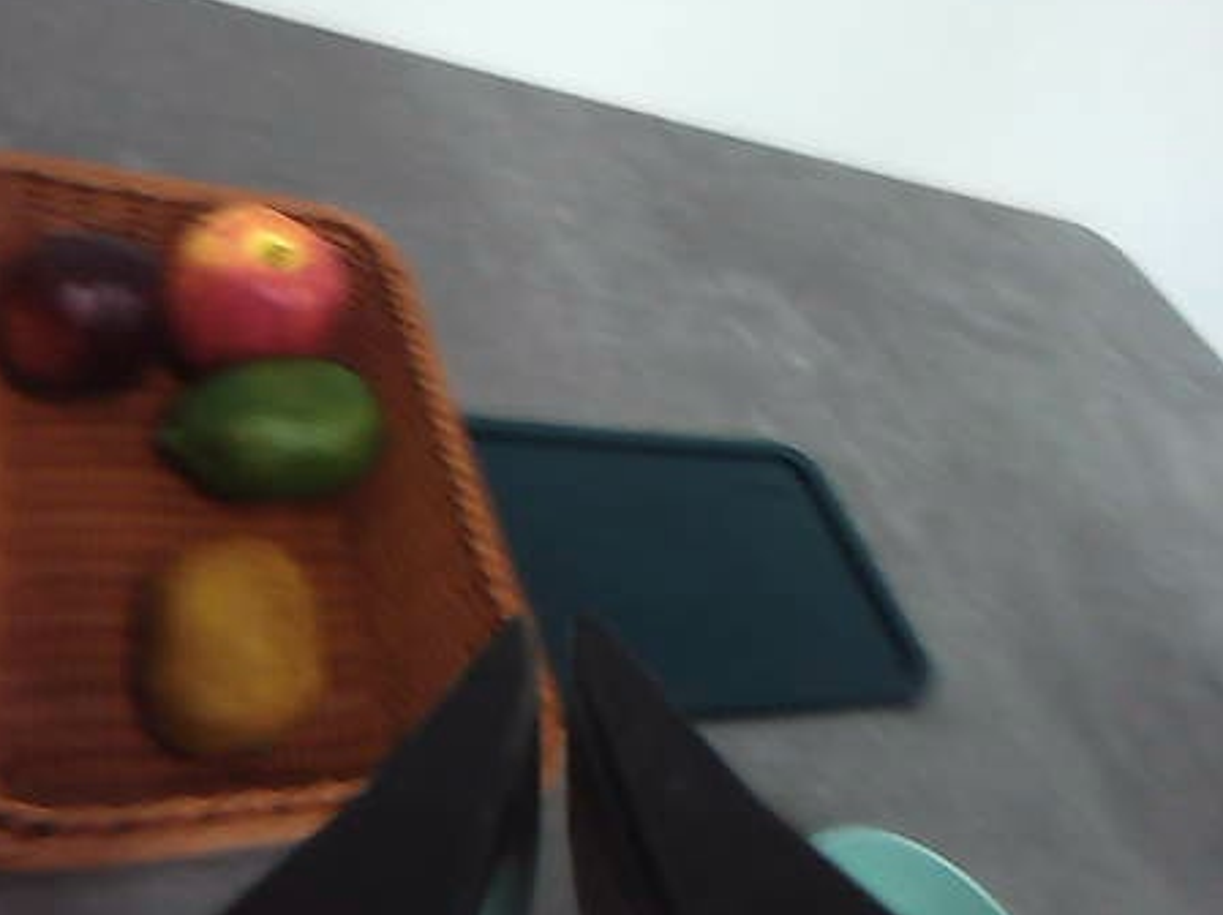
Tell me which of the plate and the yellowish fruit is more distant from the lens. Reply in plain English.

Of the plate and the yellowish fruit, the one with the larger depth is the plate.

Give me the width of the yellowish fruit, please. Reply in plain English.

A grasp on the yellowish fruit requires a jaw opening of about 2.3 inches.

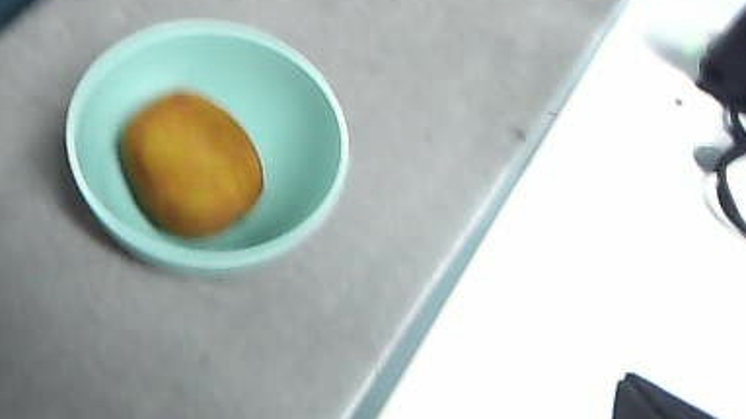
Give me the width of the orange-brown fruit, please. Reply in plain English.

A grasp on the orange-brown fruit requires a jaw opening of about 2.3 inches.

